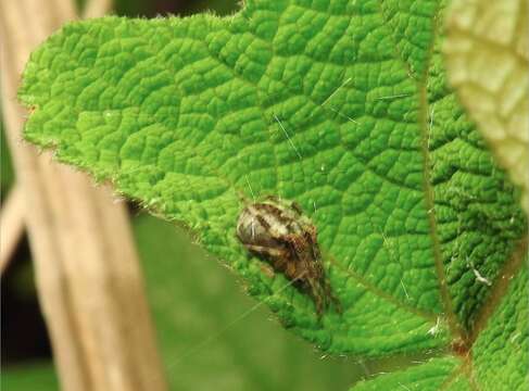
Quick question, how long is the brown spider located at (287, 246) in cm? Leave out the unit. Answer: 1.2
